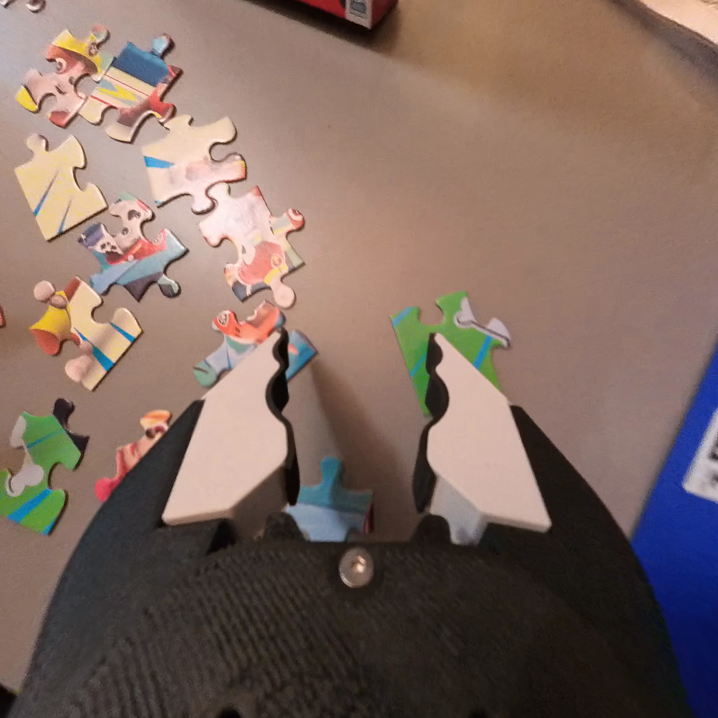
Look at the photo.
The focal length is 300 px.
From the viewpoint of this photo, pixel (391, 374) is 165 mm away.
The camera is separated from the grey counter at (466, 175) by 173 mm.
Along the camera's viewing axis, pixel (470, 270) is 168 mm out.
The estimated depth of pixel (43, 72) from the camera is 204 mm.
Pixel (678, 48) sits 170 mm from the camera.
